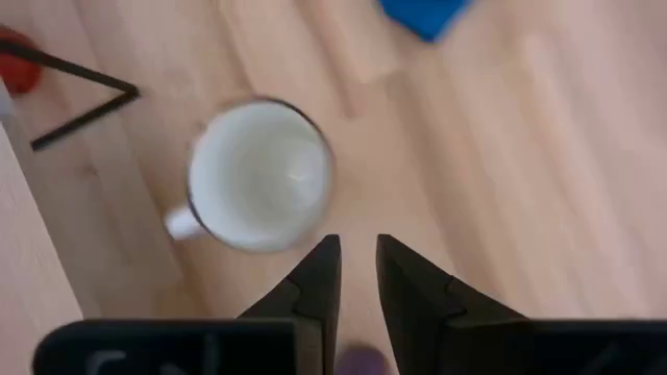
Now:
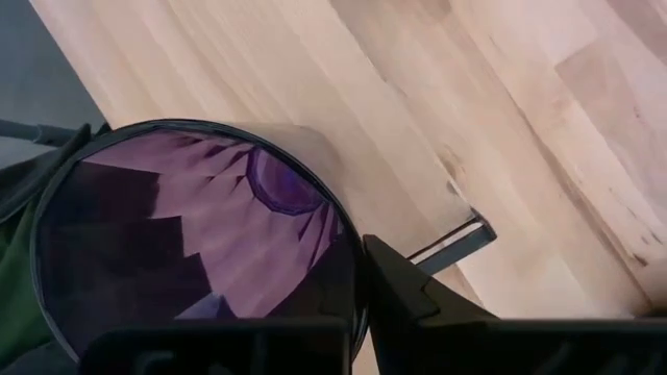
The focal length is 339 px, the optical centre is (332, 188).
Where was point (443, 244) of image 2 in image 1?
out of view
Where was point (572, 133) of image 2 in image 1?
out of view
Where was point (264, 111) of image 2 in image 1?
out of view
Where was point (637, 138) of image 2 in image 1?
out of view
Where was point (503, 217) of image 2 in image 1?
out of view
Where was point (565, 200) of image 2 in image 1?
out of view
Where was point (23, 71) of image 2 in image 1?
out of view
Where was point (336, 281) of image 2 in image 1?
on the gripper
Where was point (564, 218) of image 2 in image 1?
out of view
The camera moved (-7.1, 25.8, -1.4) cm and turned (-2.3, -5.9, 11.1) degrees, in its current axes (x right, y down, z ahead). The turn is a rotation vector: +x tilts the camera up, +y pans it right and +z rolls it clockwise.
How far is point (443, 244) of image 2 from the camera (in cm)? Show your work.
Same point in image 1: out of view, so can't triangulate
Depth by eye ≈ 21.9 cm
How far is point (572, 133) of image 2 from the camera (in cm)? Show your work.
Same point in image 1: out of view, so can't triangulate
Depth by eye ≈ 33.6 cm
